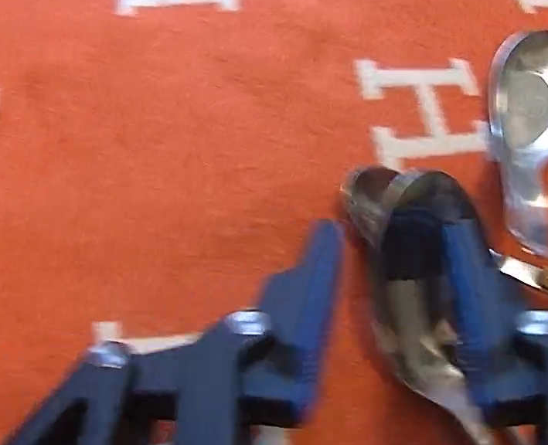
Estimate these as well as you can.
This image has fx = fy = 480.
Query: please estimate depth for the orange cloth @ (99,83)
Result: 14.0 centimeters
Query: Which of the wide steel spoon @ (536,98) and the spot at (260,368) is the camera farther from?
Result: the wide steel spoon @ (536,98)
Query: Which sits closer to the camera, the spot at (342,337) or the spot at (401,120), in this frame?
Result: the spot at (342,337)
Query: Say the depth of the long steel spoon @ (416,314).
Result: 10.9 centimeters
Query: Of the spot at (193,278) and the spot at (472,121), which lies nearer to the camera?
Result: the spot at (193,278)
